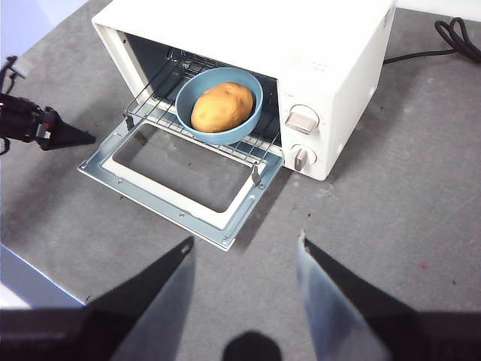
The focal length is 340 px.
> Tell me: does a rightward step of the gripper take it away from the blue bowl near x=225, y=135?
yes
> Seen from the wrist camera, is moving the cream-white oven near x=300, y=37 toward the potato near x=222, y=106 a move to the right or to the left?
left
> To bring the potato near x=222, y=106 over to the cream-white oven near x=300, y=37, does the robot need to move it down or up in the image?
up
> Judging by the image, which way, down or up, should the blue bowl near x=225, y=135 go to reach the cream-white oven near x=300, y=37?
up
